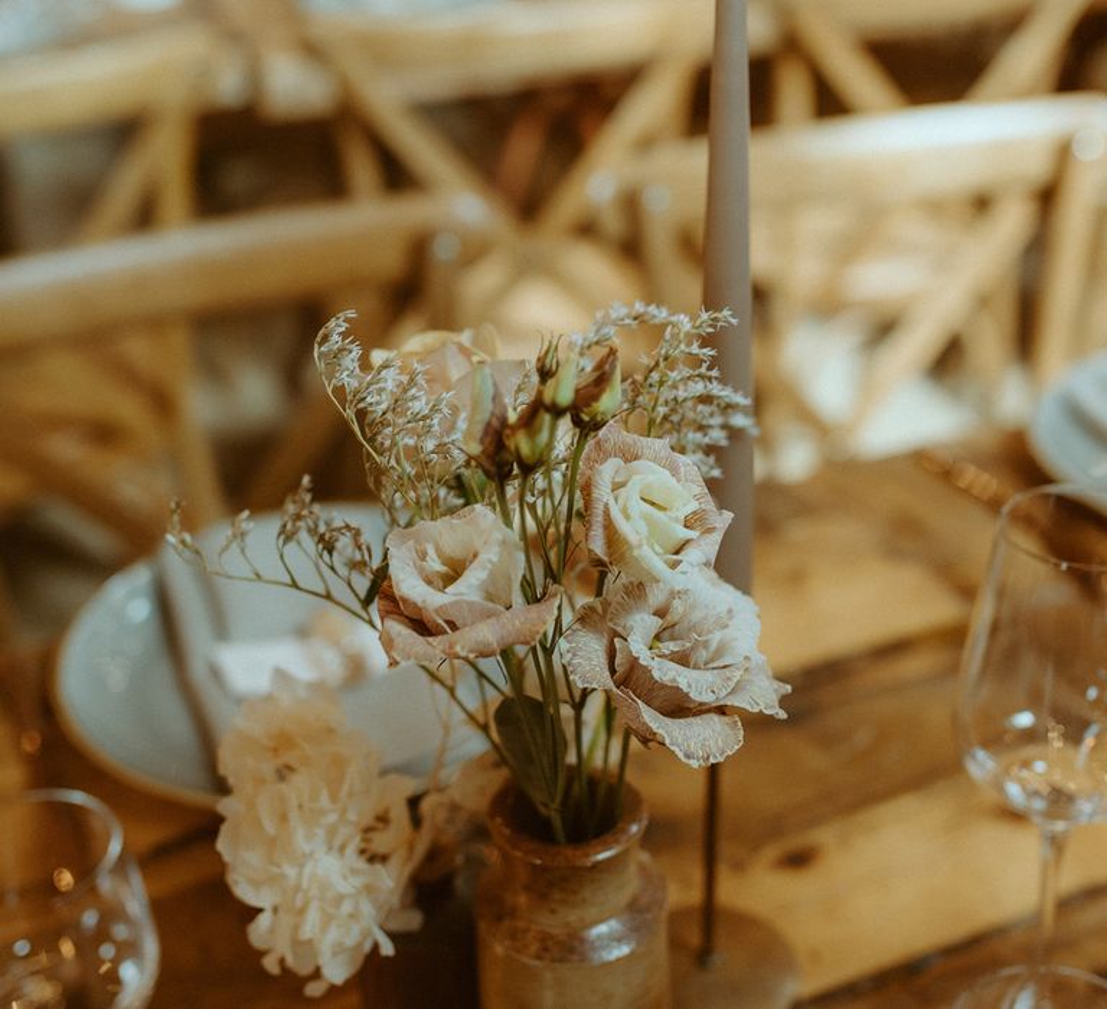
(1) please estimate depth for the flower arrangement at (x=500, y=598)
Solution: Approximately 24.8 in.
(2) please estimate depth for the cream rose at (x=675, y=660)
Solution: Approximately 25.0 in.
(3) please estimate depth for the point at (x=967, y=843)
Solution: Approximately 37.1 in.
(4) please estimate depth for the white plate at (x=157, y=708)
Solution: Approximately 39.9 in.
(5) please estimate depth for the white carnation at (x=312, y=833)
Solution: Approximately 27.9 in.
